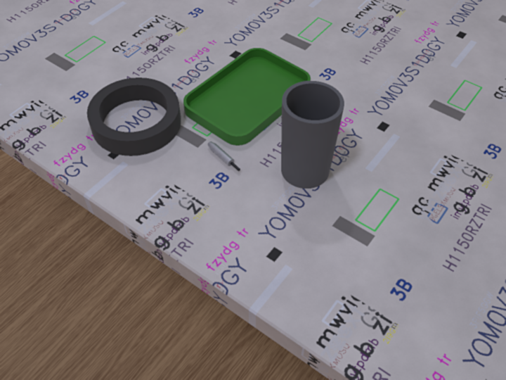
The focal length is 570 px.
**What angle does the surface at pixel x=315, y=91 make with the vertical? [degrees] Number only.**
1

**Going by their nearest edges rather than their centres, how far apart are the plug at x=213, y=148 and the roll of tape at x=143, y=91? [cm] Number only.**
4.1

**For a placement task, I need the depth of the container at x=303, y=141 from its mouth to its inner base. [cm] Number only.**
9.4

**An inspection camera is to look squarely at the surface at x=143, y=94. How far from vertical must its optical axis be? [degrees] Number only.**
90

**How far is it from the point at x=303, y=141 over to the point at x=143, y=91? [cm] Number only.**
23.0

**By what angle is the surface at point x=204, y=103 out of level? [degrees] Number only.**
0

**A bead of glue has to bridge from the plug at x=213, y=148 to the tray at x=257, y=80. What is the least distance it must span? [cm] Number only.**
1.3

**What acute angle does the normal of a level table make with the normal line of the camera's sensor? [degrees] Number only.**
39

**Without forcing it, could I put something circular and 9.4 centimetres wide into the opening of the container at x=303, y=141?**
Nope.

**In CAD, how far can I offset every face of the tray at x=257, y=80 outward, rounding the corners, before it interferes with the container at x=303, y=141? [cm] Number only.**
4.5

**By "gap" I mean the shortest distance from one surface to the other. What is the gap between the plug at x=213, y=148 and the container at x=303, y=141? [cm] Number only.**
4.3

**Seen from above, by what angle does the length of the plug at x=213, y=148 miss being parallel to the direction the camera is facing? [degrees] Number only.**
41

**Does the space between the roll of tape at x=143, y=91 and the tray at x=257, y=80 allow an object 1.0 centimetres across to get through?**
Nope.

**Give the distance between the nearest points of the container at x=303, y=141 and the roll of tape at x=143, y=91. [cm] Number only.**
12.5

